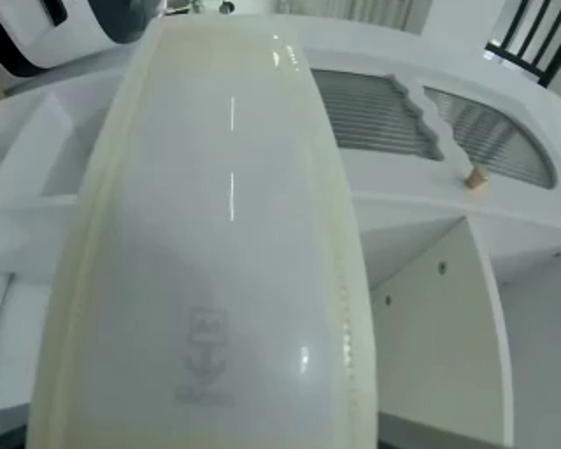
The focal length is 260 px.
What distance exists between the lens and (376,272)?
399 mm

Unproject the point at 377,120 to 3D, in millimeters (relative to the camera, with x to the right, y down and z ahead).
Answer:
(119, -124, 327)

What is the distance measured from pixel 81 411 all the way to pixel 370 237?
0.309m

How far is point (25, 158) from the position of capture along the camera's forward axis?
0.281 meters

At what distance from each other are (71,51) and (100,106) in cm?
55.5

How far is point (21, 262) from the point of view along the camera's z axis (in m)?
0.317

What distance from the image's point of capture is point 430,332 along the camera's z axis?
1.005ft

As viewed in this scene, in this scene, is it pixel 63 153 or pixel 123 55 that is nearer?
pixel 63 153

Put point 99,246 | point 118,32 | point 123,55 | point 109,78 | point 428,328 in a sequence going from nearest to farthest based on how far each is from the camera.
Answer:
point 99,246
point 428,328
point 109,78
point 118,32
point 123,55

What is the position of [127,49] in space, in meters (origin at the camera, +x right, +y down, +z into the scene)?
(-0.483, -0.649, 0.769)

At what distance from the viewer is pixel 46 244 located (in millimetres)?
276

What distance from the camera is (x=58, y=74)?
2.268ft

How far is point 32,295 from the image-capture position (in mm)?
368

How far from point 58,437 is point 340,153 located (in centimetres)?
29.0

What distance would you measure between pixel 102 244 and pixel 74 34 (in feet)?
3.130

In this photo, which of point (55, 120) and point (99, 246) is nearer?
point (99, 246)

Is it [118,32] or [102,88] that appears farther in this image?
[118,32]

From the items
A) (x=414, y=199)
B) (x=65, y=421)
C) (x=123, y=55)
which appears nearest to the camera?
(x=65, y=421)

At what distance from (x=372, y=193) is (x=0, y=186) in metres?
0.453

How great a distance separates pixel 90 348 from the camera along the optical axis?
0.051 m

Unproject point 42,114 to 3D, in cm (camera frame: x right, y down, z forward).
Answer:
(-37.2, -20.8, 31.7)

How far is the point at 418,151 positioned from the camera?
303mm

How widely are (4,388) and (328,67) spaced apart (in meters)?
0.805
